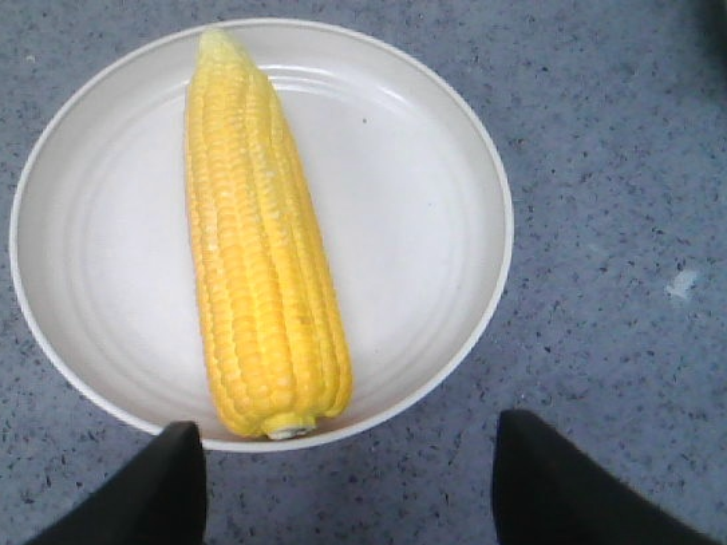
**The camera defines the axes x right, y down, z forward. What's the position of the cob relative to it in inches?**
(-0.9, 0.9, 8.2)

